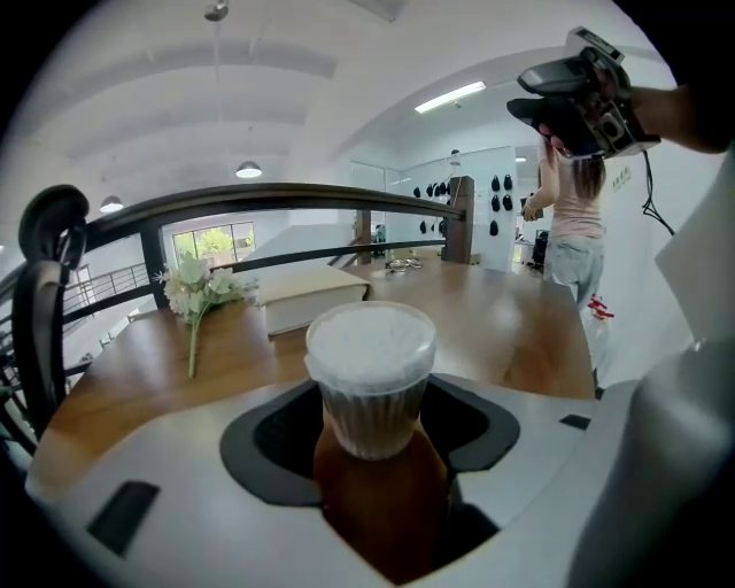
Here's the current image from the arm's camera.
1. how far away is point (524, 317) from the camera in this shot
I need it in meters. Leave out the unit.
0.22
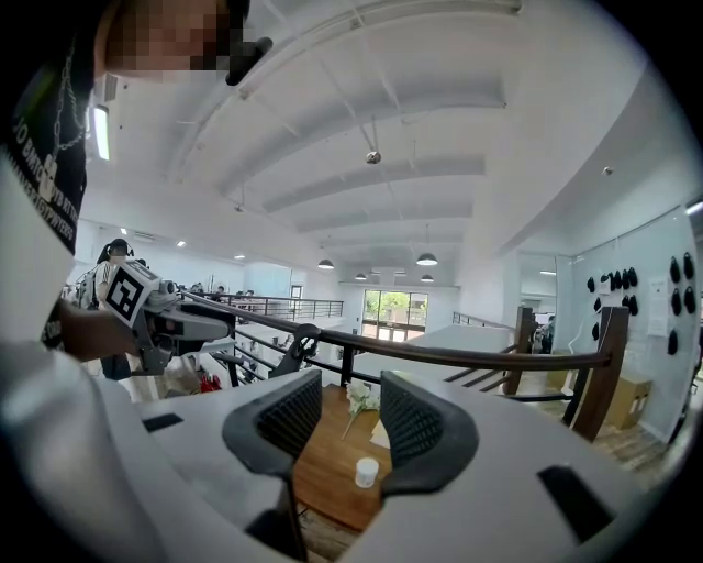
2. how far away is point (393, 333) from the camera in this shot
I need it in meters. Leave out the unit.
6.20
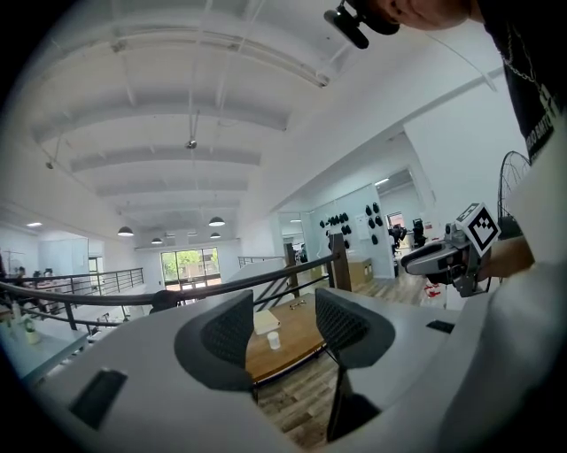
3. how far away is point (384, 295) from the camera in this shot
I need it in meters. Leave out the unit.
2.01
